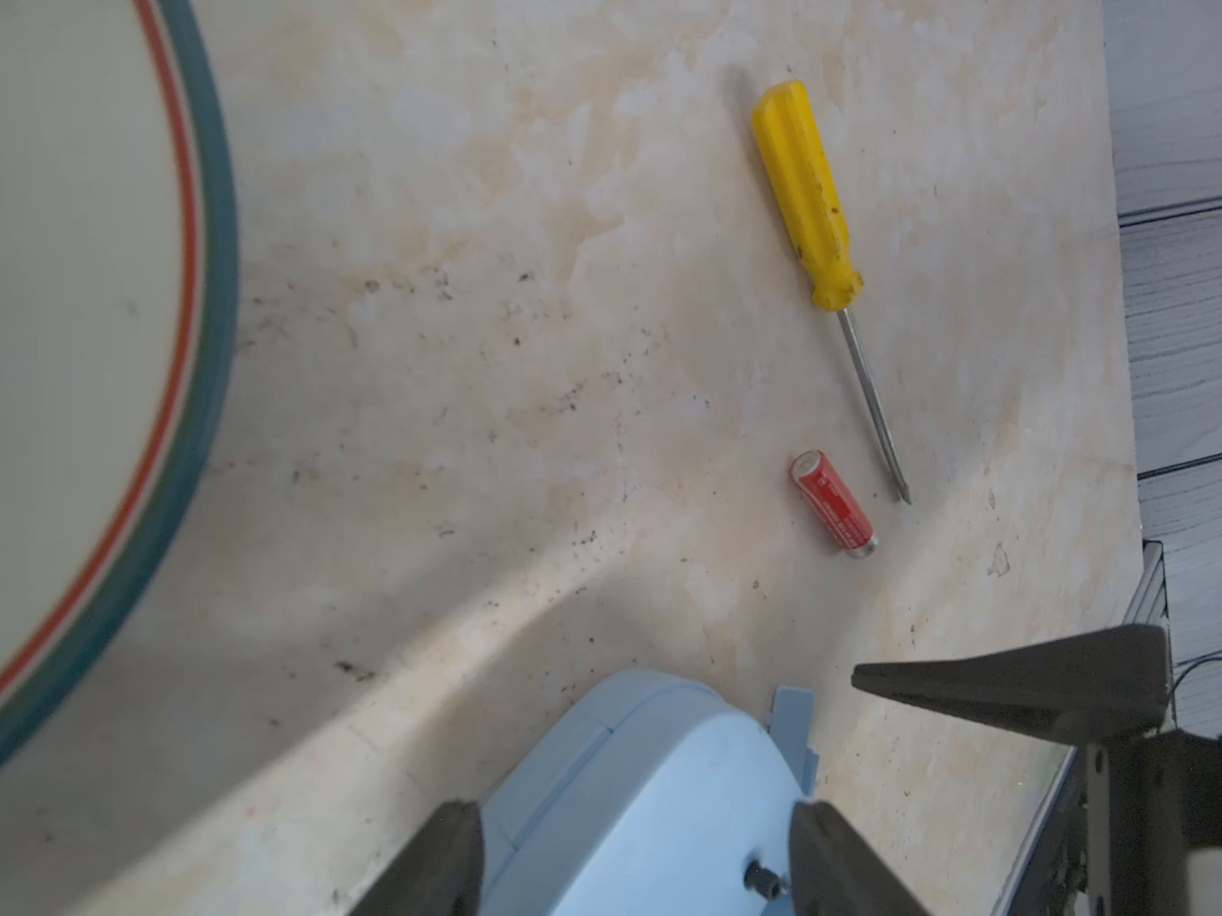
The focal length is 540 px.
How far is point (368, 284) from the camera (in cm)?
11.1
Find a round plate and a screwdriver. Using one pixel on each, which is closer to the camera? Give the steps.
Round plate: pixel (35, 219), depth ≈ 7.7 cm
Screwdriver: pixel (787, 132), depth ≈ 16.6 cm
Depths: 7.7 < 16.6
Answer: round plate
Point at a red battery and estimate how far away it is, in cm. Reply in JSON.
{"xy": [813, 474], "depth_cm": 18.4}
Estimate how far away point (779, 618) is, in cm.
19.4
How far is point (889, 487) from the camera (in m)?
0.235
